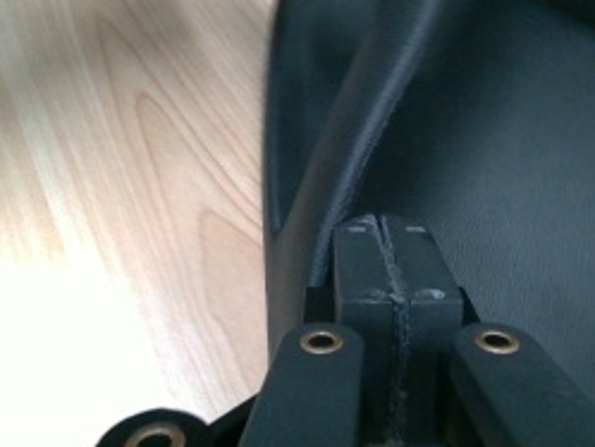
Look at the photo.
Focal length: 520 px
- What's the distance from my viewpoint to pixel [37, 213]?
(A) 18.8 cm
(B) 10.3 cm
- A
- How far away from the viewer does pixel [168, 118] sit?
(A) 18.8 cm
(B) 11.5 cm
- A
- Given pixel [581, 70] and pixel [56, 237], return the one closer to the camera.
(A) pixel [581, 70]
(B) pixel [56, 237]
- A
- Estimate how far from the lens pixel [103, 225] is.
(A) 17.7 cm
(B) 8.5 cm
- A
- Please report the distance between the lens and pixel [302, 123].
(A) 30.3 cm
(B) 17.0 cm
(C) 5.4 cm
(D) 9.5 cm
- B
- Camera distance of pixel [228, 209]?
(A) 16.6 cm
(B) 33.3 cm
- A
